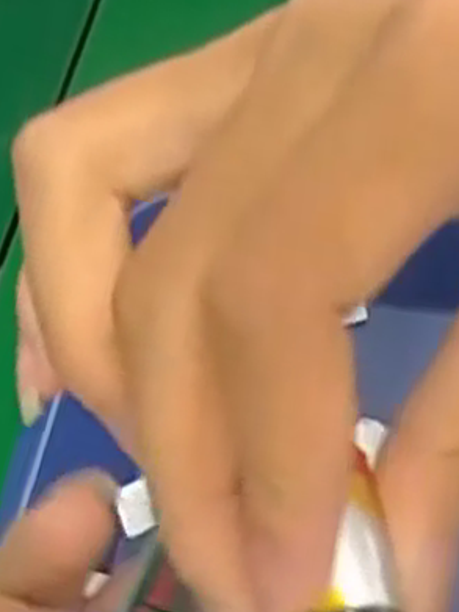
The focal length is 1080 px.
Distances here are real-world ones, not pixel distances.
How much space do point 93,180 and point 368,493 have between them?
0.062 meters

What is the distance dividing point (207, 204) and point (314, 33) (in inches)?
1.15

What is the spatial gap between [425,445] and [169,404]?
41 millimetres

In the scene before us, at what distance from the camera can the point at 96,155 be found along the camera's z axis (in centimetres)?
15.9

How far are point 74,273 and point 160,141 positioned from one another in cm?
2.3

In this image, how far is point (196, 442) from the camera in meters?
0.151

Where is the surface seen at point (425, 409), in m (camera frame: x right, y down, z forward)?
(0.030, 0.015, 0.167)

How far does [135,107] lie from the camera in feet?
0.529

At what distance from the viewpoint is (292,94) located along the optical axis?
0.150 m

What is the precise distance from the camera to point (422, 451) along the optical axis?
0.540 feet

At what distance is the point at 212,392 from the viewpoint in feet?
0.487

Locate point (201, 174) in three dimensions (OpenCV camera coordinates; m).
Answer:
(-0.004, -0.019, 0.156)

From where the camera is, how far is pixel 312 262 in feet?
0.441

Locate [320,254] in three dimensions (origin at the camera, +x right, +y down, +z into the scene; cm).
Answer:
(1.1, -0.6, 13.5)

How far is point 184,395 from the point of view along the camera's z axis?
149 millimetres

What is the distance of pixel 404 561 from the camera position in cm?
16.3
